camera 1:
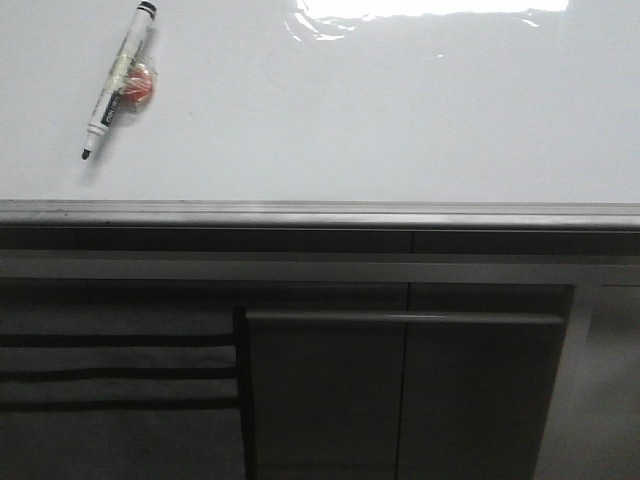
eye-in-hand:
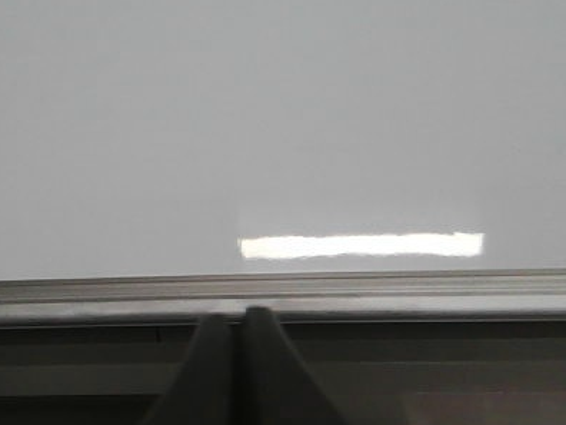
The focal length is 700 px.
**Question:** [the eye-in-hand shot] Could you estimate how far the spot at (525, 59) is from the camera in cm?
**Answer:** 30.6 cm.

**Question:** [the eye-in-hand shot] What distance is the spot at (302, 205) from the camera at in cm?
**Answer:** 31.4 cm.

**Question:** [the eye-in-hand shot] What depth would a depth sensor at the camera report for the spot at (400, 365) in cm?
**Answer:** 34.5 cm.

